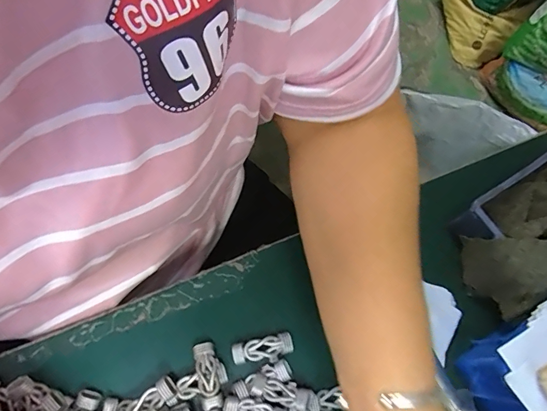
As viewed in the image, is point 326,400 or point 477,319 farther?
point 477,319

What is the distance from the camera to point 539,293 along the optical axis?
0.944 ft

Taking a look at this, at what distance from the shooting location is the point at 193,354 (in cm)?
30.7

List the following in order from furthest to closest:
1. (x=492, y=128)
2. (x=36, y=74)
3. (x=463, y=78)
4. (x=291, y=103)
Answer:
(x=463, y=78), (x=492, y=128), (x=291, y=103), (x=36, y=74)

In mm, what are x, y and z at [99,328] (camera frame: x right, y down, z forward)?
(-133, 95, 309)

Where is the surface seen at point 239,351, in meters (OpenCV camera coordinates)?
(-0.026, 0.110, 0.304)

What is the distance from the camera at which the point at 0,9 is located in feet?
0.449

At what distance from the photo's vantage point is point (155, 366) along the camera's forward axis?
30.5 cm

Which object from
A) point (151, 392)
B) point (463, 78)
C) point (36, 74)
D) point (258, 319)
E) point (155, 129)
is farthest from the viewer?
point (463, 78)

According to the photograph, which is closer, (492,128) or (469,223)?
(469,223)

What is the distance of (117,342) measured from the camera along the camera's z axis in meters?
0.308

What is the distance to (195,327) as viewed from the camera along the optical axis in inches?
12.45

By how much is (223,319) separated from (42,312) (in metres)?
0.134

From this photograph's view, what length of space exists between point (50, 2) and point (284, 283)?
250 mm

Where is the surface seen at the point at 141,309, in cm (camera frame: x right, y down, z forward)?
(-10.4, 8.2, 31.7)

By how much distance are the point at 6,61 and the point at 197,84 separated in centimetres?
7.2

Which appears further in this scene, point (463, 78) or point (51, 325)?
point (463, 78)

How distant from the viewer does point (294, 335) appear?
0.314m

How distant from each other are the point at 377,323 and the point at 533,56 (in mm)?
1355

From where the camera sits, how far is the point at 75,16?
0.146 m

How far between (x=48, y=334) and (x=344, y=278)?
229 millimetres

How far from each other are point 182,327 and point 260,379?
7.3 cm

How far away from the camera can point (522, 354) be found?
244 mm
